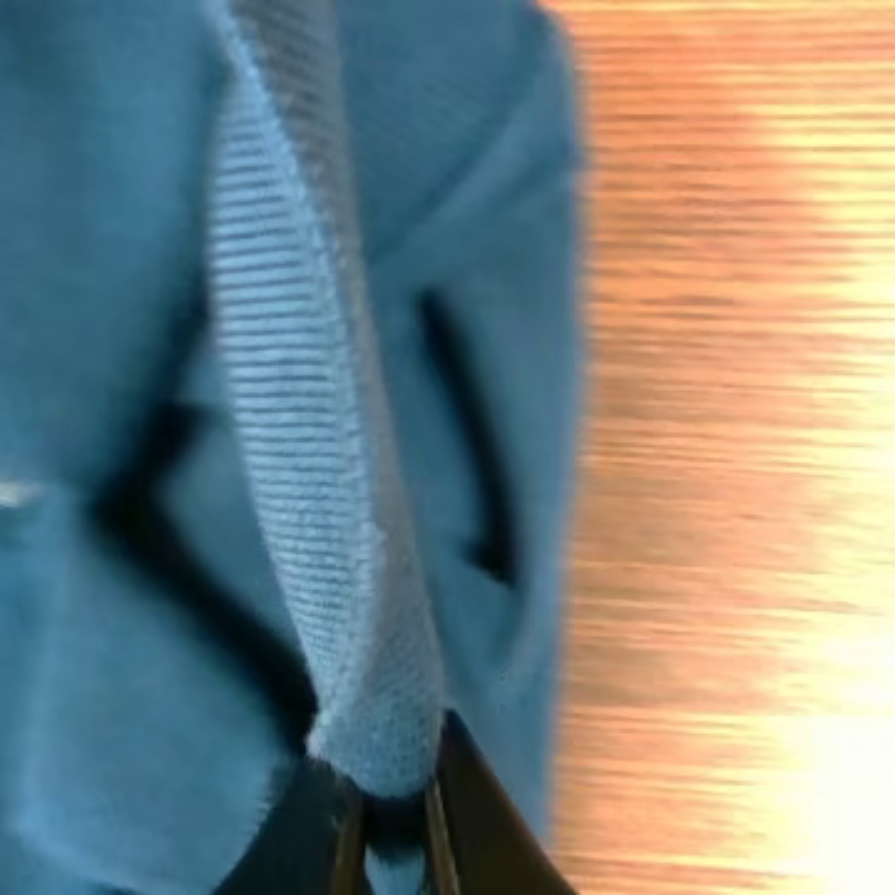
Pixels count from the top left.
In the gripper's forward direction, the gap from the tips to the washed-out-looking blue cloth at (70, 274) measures 8.9 centimeters.
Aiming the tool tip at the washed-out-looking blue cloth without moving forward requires 6.8 centimeters left and 3.5 centimeters up.
